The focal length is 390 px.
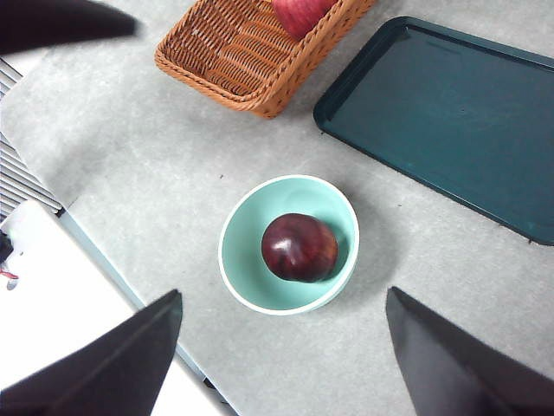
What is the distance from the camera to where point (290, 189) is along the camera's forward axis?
351 millimetres

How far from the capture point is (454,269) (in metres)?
0.316

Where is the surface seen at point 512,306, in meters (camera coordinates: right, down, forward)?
(0.170, 0.074, 0.291)

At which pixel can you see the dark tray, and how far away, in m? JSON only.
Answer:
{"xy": [450, 113], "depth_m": 0.373}

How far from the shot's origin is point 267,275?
0.359m

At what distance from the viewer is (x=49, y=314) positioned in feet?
1.438

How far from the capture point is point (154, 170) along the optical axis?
48.0 cm

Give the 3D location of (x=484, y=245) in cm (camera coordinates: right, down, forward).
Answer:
(16.1, 3.1, 31.6)

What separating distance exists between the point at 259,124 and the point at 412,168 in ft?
0.608

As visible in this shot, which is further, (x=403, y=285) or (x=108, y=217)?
(x=108, y=217)

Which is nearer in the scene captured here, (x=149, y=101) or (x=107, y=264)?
(x=107, y=264)

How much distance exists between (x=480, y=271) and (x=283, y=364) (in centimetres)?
17.7

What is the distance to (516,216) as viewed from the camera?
0.313m

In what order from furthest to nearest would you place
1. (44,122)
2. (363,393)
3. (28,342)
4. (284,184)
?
(44,122) → (28,342) → (284,184) → (363,393)

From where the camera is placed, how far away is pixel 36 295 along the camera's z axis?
0.457 meters

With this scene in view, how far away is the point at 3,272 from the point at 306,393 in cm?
40.5

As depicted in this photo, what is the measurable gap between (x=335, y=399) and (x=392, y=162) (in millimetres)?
211

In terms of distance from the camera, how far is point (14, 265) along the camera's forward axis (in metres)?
0.491
